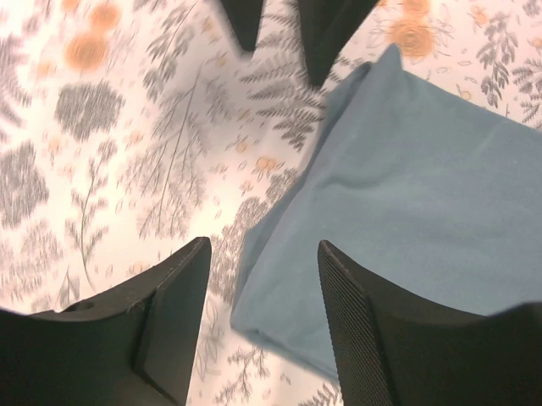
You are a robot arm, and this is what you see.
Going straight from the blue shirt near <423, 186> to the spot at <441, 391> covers 25 centimetres.
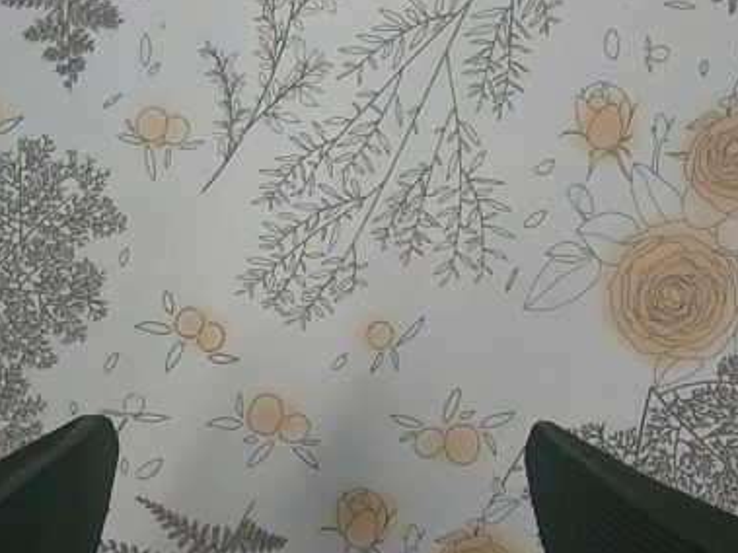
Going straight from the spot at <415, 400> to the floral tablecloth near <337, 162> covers 8 centimetres.
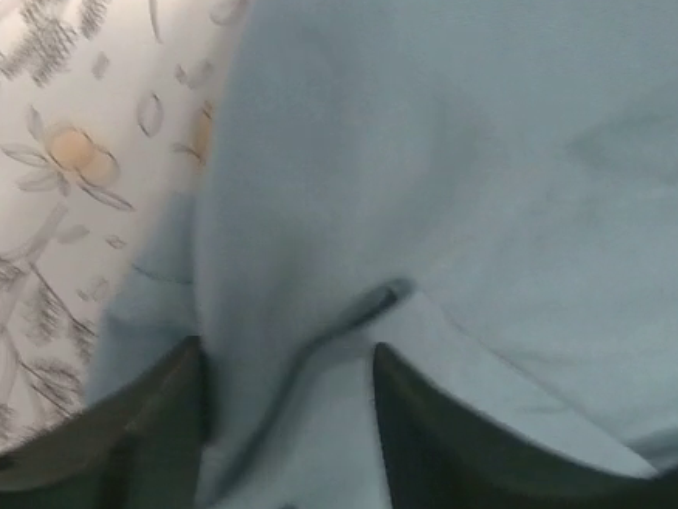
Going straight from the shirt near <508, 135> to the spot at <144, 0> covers 9 centimetres.
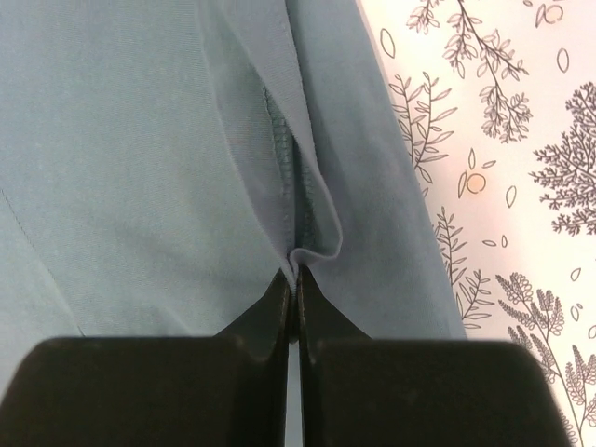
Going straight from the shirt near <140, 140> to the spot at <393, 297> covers 12 centimetres.
